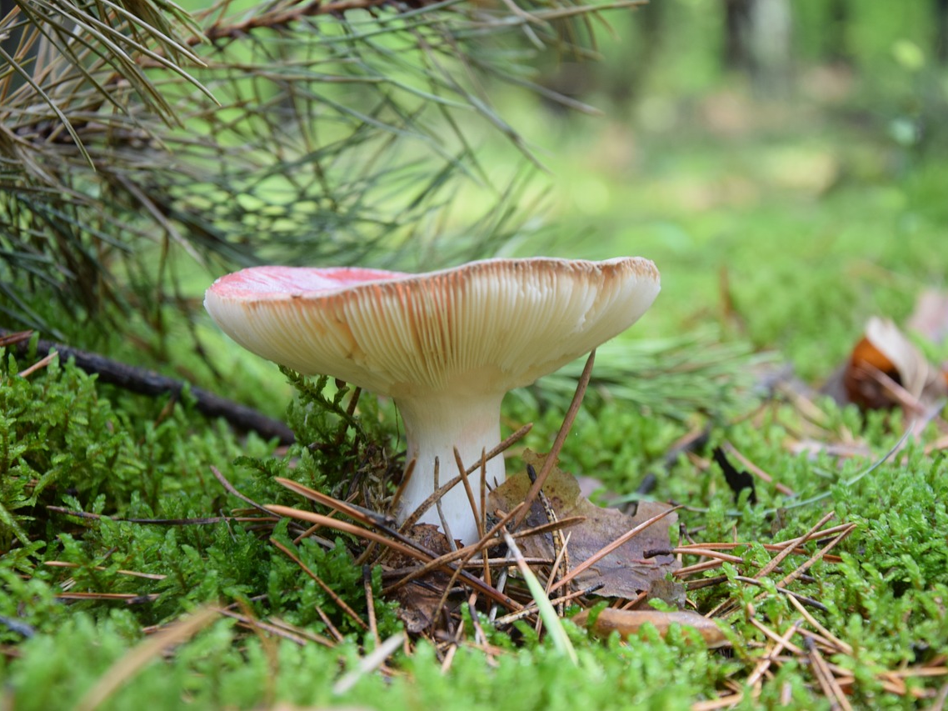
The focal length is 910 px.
Question: How long is the mushroom cap from one end to the other?
Answer: 7.2 cm.

Question: What's the z-distance of the thin stick located at (x=557, y=440) from the camera?
Answer: 17.4 cm.

Question: How far from the camera would you say the white stem located at (x=441, y=444) is?
Answer: 17.8 cm.

Question: how wide would u say the white stem located at (x=441, y=444) is
Answer: 1.9 cm.

Question: Compute the norm of the vector from the white stem located at (x=441, y=444) to the thin stick located at (x=557, y=440).
Answer: 2.3 cm.

